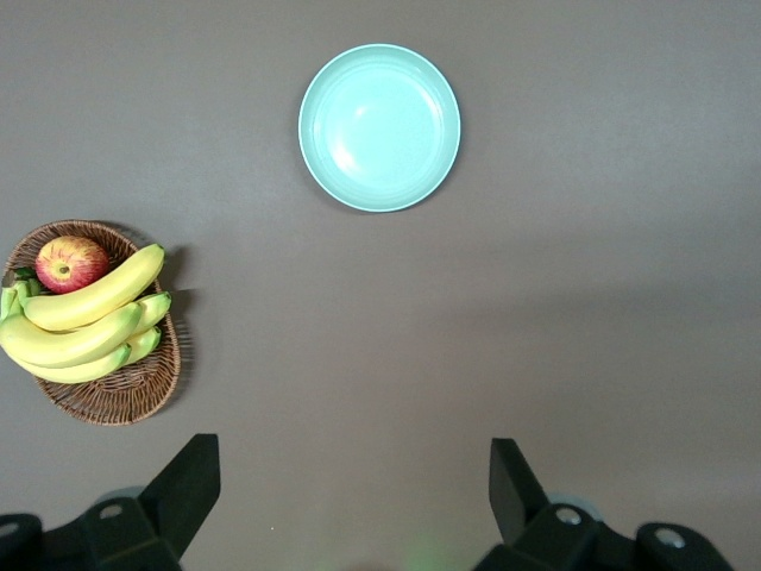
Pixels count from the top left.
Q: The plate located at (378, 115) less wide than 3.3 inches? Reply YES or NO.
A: NO
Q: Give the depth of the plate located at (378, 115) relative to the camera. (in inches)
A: 22.8
